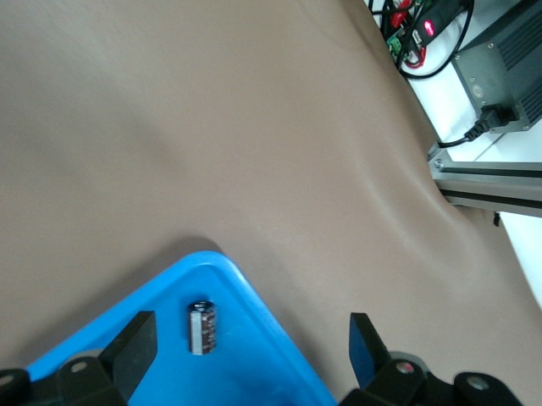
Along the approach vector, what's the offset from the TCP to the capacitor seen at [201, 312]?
6.7 in

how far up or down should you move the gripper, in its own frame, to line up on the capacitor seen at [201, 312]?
Down 2.5 in

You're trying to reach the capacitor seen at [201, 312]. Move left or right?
Left

